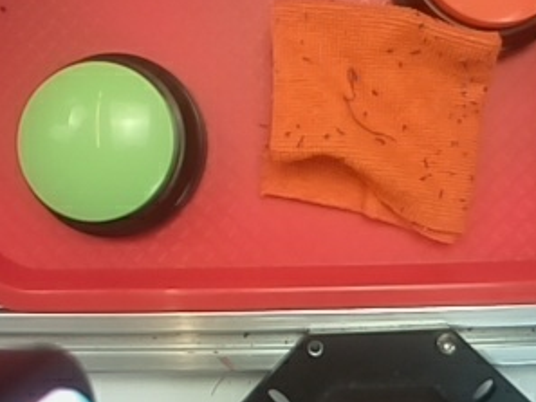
> Does the orange knitted cloth surpass 39 mm in width?
yep
